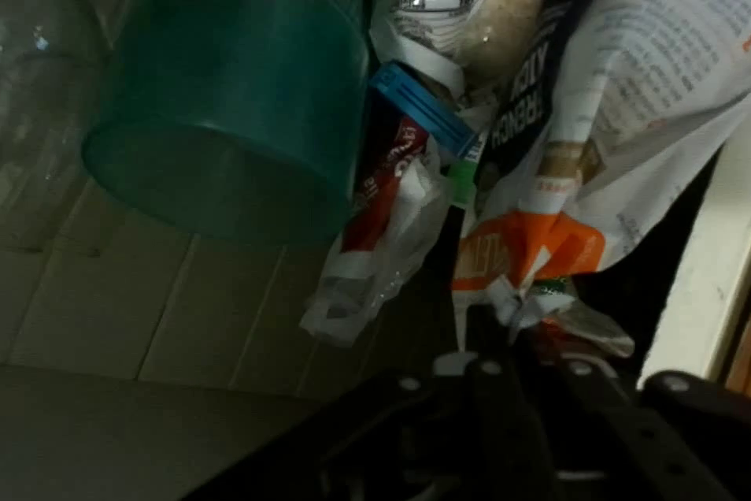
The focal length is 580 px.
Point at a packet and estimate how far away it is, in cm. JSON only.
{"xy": [629, 103], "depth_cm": 15.6}
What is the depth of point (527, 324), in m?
0.152
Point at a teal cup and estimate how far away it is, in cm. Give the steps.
Pixel: (220, 146)
Endpoints: (94, 121), (361, 121)
Size in the image = 361 - 94 = 267 px
Actual size ≈ 8.2 cm
Depth = focal length · actual size / size in the image = 580 · 8.2 / 267 = 17.8 cm
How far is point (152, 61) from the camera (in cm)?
16.4
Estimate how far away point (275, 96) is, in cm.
16.4
